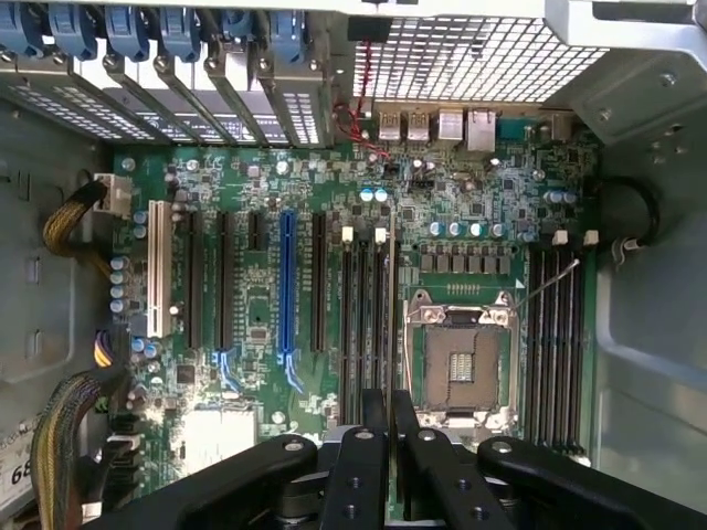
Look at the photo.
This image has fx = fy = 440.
Report the depth value at the motherboard at pixel x=264, y=331. (in millimetres) Roughly is fine. Digits only.
287

The surface at x=402, y=421 is how far from the camera? (in millimetres) Roughly is fine. Digits only.
121

Which is the more faraway one, the surface at x=424, y=138 or the surface at x=382, y=452?
surface at x=424, y=138

How far does the surface at x=135, y=135 lie from the point of view of this shot? (in millimetres) Roughly is fine. Digits only.
262

